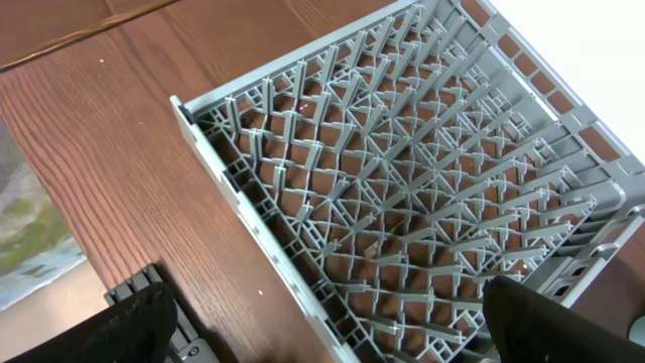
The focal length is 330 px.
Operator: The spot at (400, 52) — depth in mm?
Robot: roughly 562 mm
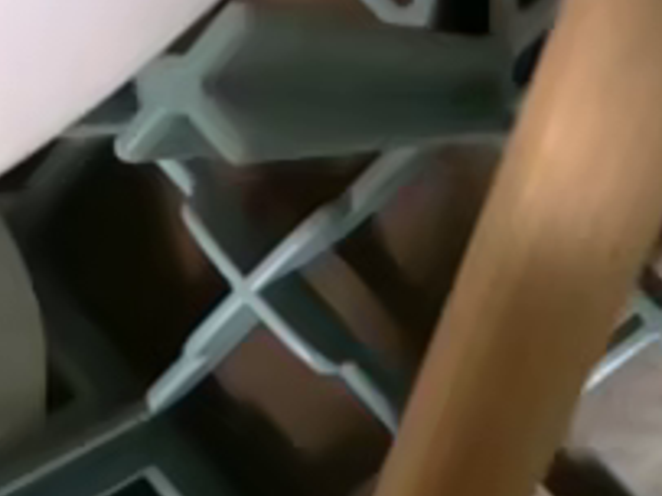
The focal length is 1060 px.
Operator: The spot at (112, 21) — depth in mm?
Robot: roughly 69 mm
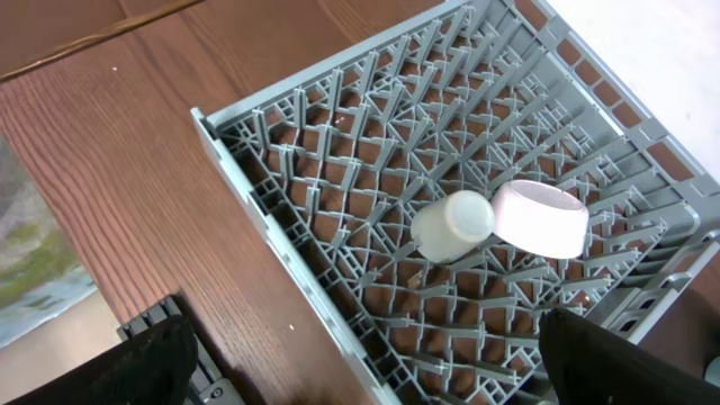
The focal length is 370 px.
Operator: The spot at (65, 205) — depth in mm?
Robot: roughly 423 mm
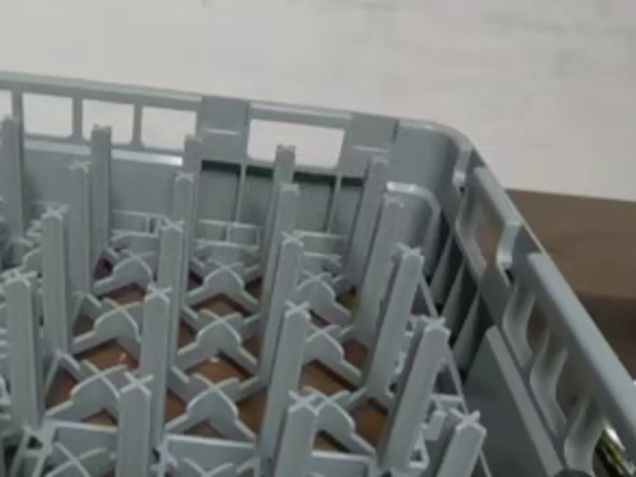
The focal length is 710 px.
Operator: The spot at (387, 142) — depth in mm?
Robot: roughly 467 mm
